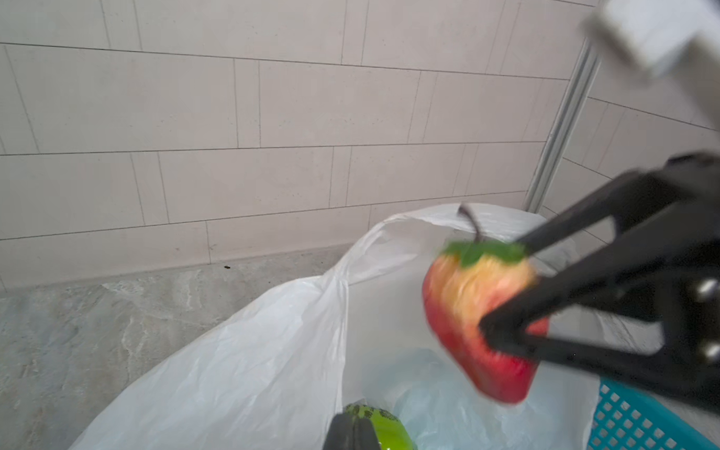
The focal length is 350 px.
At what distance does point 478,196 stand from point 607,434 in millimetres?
557

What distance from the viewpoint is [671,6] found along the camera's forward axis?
0.119 m

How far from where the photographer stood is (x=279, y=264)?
64.2 cm

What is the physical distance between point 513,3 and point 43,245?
0.897 meters

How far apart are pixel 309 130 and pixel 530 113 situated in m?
0.519

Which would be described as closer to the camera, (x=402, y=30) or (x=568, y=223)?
(x=568, y=223)

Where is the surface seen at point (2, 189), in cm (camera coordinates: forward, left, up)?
(48.0, 51.0, 4.8)

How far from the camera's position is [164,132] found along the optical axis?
20.95 inches

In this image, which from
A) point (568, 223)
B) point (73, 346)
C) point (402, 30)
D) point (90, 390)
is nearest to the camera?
point (568, 223)

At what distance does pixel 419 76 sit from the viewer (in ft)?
2.169

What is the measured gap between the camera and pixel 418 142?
0.728 meters

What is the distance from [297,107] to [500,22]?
416mm

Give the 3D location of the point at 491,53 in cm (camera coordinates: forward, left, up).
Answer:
(69.9, -25.6, 31.4)

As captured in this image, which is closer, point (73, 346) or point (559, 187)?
point (73, 346)

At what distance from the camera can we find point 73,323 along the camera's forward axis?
0.477m

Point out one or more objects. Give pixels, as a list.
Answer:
- bright green bumpy ball (389, 443)
- red-yellow fruit (473, 309)

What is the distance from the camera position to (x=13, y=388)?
1.289ft

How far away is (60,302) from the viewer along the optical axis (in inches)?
19.94
